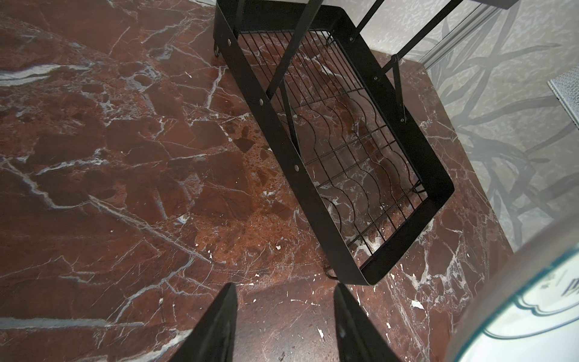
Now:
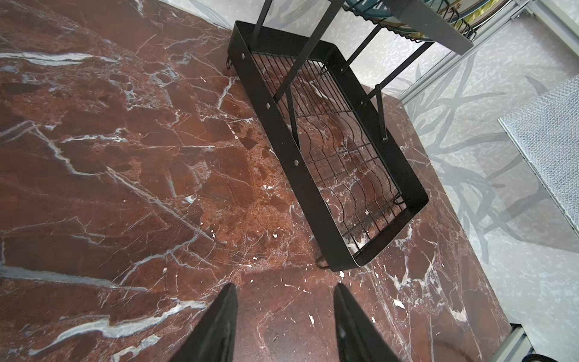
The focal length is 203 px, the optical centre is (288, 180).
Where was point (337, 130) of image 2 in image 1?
[347, 113]
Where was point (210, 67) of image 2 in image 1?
[196, 58]
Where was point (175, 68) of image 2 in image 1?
[156, 66]
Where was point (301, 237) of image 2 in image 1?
[307, 245]
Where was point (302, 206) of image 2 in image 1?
[305, 214]
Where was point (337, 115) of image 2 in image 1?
[346, 97]
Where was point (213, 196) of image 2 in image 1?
[208, 212]
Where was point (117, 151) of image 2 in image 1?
[98, 175]
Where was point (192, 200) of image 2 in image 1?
[185, 220]
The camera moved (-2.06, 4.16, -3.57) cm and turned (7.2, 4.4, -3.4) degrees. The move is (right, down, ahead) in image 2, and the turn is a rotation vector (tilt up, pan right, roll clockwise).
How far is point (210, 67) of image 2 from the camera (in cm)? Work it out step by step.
Same point in image 1: (196, 58)
Lens distortion: small, but non-square pixels can throw off triangulation
Estimated depth ≈ 36.4 cm
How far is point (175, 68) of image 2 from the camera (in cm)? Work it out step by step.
Same point in image 1: (156, 66)
Lens distortion: small, but non-square pixels can throw off triangulation
Estimated depth ≈ 32.5 cm
